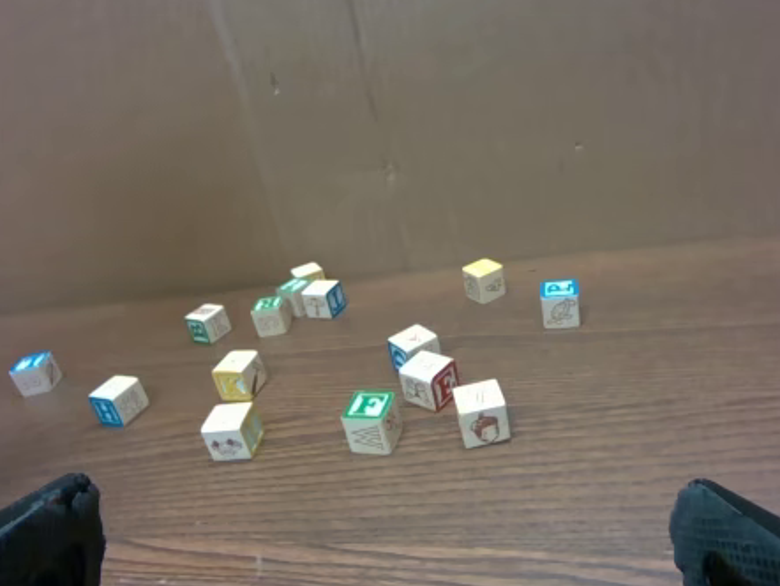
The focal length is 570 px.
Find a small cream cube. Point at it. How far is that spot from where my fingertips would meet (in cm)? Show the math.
Where the fingertips would meet: at (399, 508), depth ≈ 9.5 cm
Small cream cube: at (232, 429), depth ≈ 39.9 cm
Forward = object depth − fingertip depth = 39.9 − 9.5 = 30.4 cm
Right of the fingertips ≈ -11.7 cm
Down from the fingertips ≈ 5.7 cm
Distance = √(forward² + right² + down²) = √(30.4² + (-11.7)² + 5.7²) = 33.1 cm
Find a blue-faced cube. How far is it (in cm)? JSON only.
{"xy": [36, 373], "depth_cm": 56.4}
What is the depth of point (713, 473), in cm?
31.6
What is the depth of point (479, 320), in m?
0.526
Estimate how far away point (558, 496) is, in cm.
32.4
